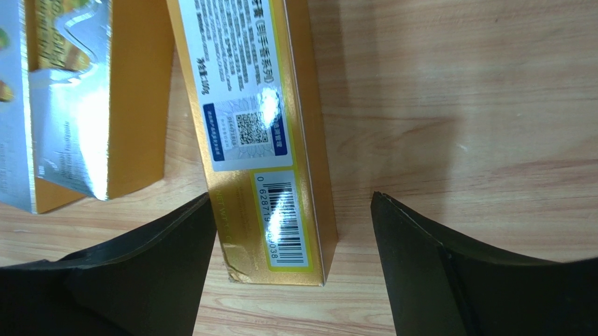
Prompt: Figure out the distance from the fingertips to the shiny PRO carton @ [100, 80]. Answer in millimeters. Reply in plain English.
Response: Around 104 millimeters, I'd say.

